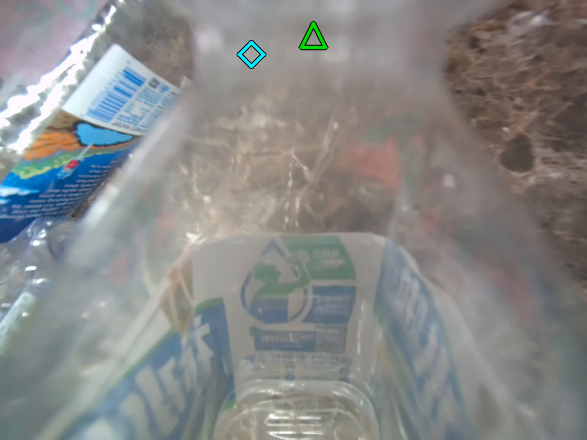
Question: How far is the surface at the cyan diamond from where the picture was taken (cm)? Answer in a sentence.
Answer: The camera's distance to the surface at the cyan diamond comes out to 13.1 centimeters.

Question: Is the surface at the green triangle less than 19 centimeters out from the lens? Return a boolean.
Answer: true

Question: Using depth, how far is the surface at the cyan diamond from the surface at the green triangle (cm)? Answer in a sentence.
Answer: The vector from the surface at the cyan diamond to the surface at the green triangle has a length of 3.3 centimeters.

